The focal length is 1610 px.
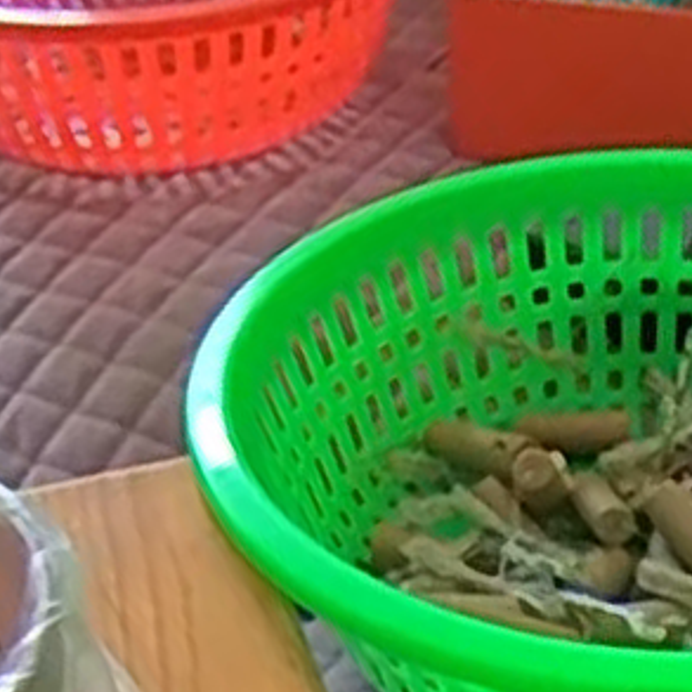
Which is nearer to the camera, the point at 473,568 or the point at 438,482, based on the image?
the point at 473,568

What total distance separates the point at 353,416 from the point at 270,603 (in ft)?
0.53

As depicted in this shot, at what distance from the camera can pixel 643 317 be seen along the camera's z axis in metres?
0.70

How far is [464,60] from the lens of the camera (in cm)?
82.4

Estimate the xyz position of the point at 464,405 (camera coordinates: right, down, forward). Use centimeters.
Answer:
(5.2, 2.6, 70.2)

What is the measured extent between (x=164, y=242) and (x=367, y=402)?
0.529 feet

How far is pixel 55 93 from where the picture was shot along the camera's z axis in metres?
0.82

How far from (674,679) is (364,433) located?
250 mm

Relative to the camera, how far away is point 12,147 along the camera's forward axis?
83.1cm

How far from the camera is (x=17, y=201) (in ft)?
2.67

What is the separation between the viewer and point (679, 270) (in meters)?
0.69

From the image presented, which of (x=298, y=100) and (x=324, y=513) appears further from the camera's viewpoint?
(x=298, y=100)

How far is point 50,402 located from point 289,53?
0.669ft

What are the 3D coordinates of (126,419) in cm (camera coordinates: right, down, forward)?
(-9.5, 3.2, 69.8)

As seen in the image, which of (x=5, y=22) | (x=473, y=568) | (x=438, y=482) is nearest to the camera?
(x=473, y=568)

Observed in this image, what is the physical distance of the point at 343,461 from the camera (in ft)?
2.14

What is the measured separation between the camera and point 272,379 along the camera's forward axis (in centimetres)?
59.4

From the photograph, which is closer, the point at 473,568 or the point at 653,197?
the point at 473,568

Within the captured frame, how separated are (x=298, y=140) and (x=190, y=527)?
353mm

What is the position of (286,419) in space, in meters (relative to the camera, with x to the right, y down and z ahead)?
(-0.023, 0.028, 0.620)

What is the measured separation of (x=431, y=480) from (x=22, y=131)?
0.30 metres

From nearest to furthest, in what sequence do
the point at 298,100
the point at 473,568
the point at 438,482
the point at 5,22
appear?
the point at 473,568
the point at 438,482
the point at 5,22
the point at 298,100

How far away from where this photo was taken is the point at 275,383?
1.993ft
